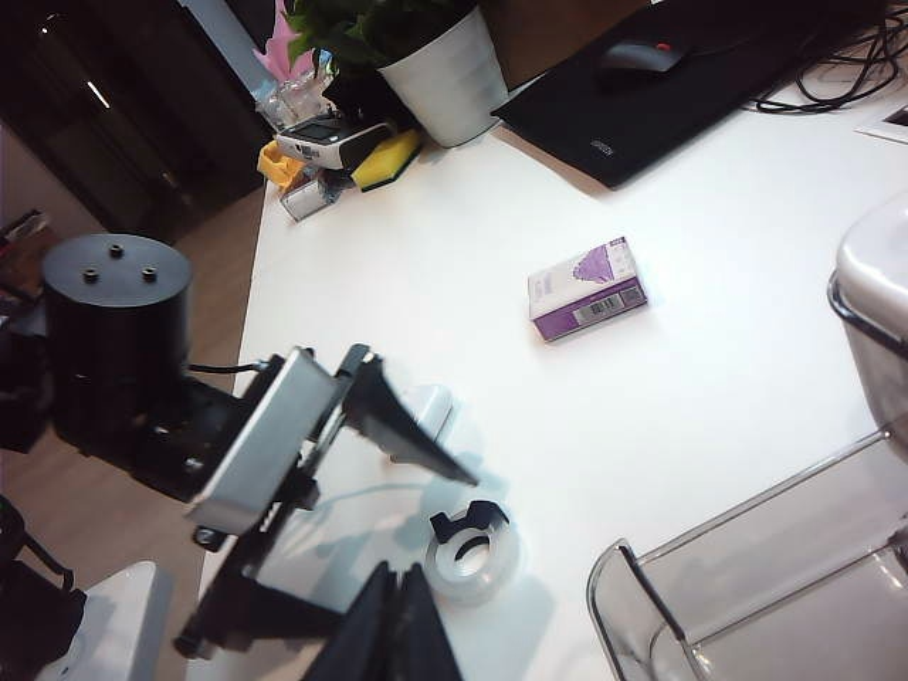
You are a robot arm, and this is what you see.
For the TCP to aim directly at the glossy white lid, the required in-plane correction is 93 millimeters to the right and 25 millimeters up.
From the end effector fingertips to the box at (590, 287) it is 340 millimeters.
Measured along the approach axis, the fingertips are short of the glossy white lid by 64 millimeters.
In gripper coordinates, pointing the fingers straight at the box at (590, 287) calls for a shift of 85 millimeters to the right and 107 millimeters down.
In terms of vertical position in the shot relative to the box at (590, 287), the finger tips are further down.
